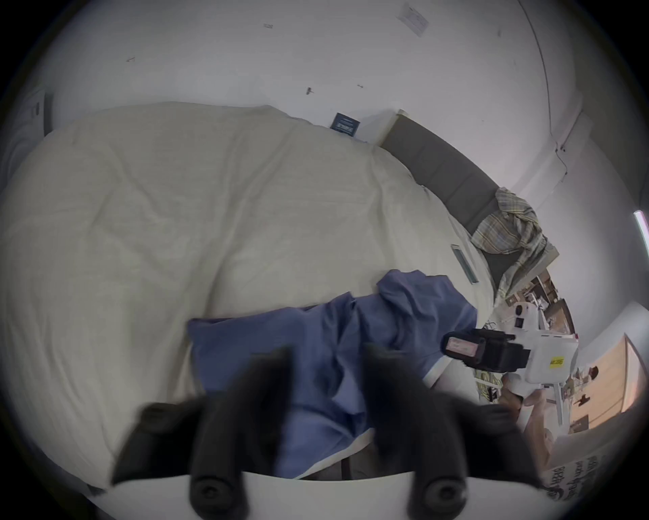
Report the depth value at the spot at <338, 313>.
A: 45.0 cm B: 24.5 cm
B
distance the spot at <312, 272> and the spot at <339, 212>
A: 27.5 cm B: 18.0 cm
B
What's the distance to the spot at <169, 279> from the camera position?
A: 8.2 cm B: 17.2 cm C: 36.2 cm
B
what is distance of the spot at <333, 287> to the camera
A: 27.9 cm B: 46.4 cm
A
